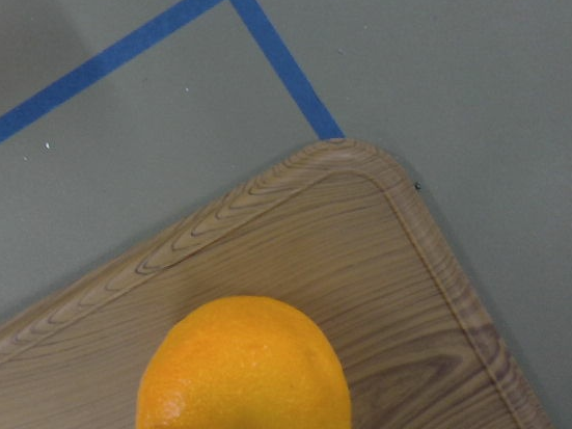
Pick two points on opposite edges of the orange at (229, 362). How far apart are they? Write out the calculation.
True size ≈ 6.6 cm
Opposite edges: (148, 362), (341, 362)
Size in pixels = 341 - 148 = 193 px
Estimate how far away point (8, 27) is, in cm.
21.4
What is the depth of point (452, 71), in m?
0.211
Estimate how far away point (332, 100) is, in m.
0.212
